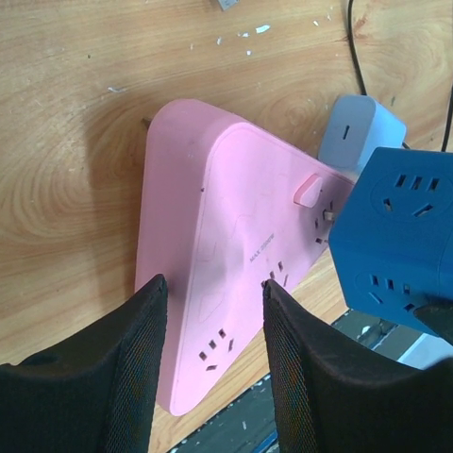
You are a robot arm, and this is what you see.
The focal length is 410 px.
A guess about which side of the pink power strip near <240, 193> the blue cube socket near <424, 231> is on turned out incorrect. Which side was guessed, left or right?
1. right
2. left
2
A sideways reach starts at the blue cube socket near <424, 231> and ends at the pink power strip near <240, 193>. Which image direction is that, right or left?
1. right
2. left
2
